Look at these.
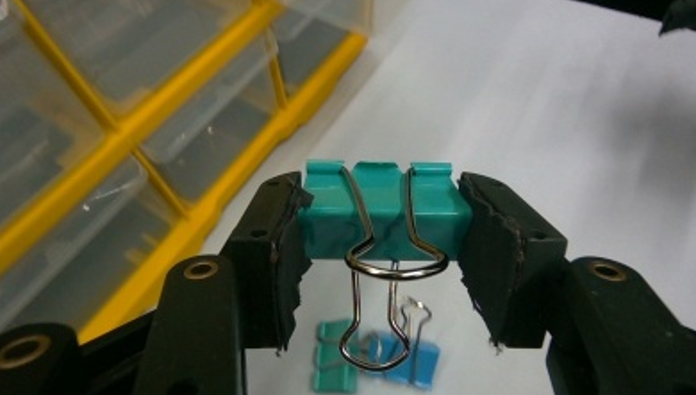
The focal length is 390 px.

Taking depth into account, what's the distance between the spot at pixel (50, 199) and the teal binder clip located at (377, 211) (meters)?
0.172 m.
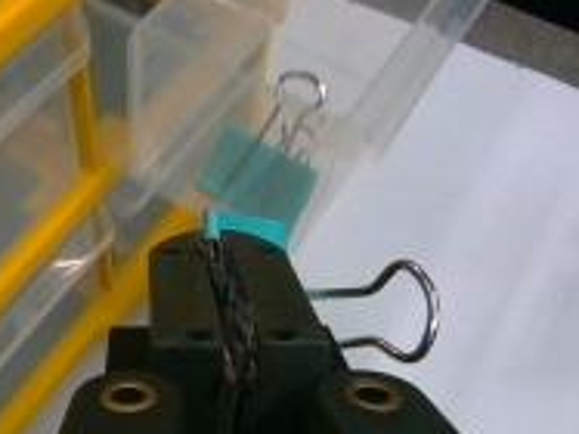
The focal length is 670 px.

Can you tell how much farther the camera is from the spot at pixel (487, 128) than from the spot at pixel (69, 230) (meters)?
0.223 m.
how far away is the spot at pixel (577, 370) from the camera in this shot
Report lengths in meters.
0.386 m.
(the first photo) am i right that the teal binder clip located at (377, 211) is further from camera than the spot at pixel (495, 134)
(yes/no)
No.
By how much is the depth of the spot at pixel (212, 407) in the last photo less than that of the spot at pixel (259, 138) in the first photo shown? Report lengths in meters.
0.232 m.
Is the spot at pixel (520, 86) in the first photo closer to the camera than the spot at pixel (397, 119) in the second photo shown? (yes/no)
No.
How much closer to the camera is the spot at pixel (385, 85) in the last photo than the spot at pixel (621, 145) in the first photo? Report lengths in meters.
0.136 m.
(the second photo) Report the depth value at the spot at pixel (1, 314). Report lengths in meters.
0.233 m.
